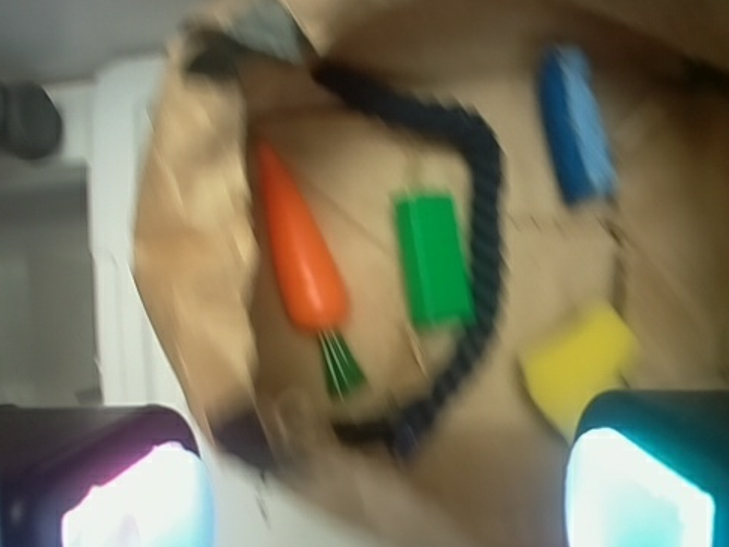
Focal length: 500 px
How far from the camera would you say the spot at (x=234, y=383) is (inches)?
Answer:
I'd estimate 5.6in.
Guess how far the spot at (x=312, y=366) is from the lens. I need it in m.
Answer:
0.236m from the camera.
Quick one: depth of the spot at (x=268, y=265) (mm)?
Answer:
About 237mm from the camera.
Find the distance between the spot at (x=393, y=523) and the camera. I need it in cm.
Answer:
Around 13.5cm.
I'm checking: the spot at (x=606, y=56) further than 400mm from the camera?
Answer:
no
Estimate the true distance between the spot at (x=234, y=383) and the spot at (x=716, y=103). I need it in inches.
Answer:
9.9in
